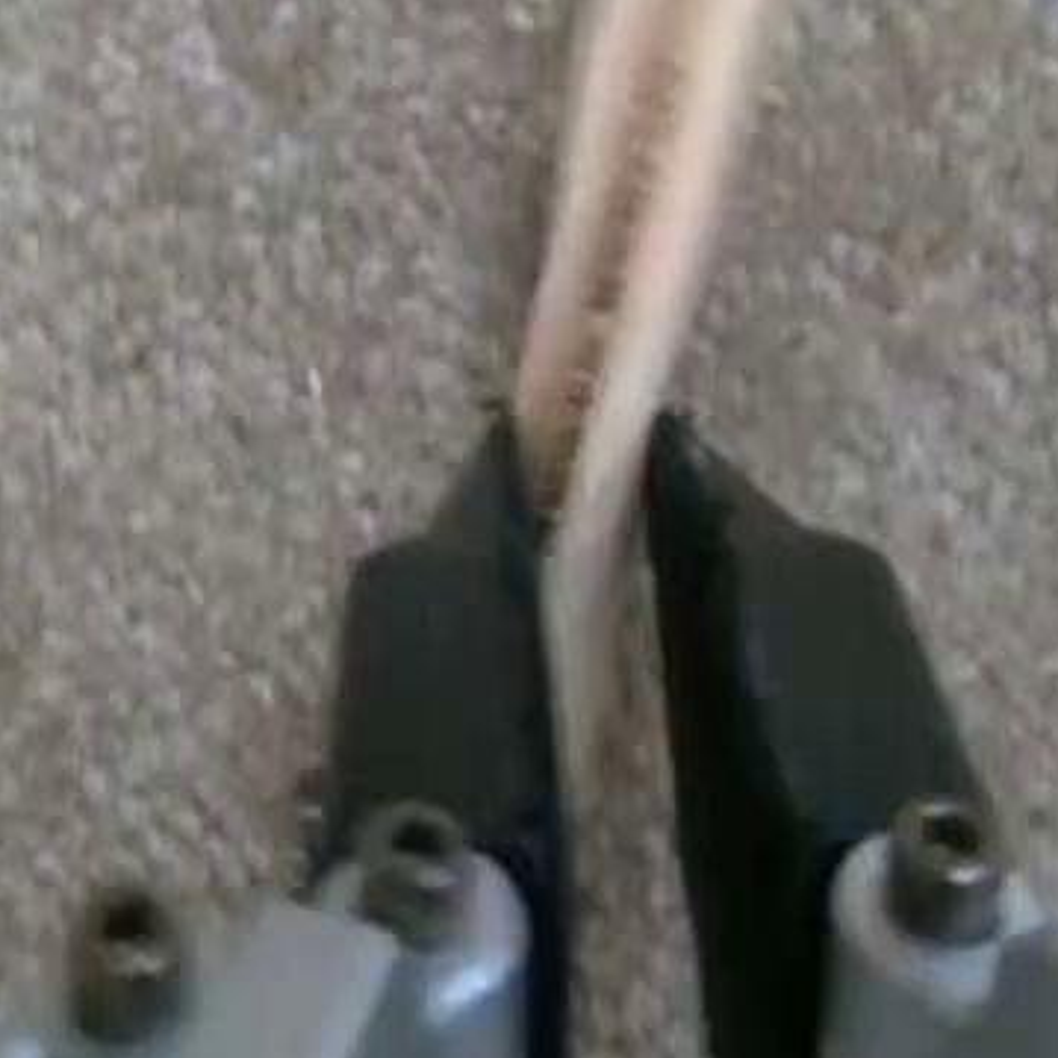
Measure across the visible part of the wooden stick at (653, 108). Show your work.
Actual span ≈ 1.7 cm
Edges: (571, 88), (740, 131)
Span in pixels = sqrt((740 - 571)^2 + (131 - 88)^2) = 174 px
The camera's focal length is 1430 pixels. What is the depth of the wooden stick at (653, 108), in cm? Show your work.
Depth = focal length * actual span / span in pixels = 1430 * 1.7 / 174 = 14.0 cm
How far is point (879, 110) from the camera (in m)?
0.131
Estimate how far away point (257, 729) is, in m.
0.131
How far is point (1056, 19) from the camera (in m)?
0.130
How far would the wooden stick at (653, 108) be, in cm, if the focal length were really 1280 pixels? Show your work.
Depth = focal length * actual span / span in pixels = 1280 * 1.7 / 174 = 12.5 cm
